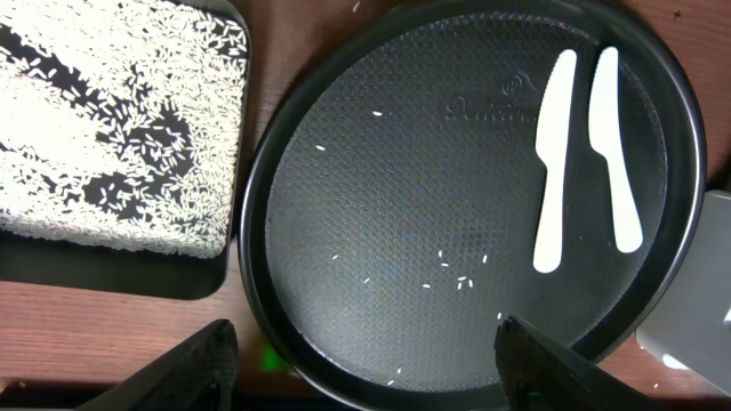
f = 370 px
What depth does the camera see the black tray seen at (x=39, y=262) at? No need to be exact.
0.24 m
The black tray seen at (x=39, y=262), relative to the gripper: left side or right side?
left
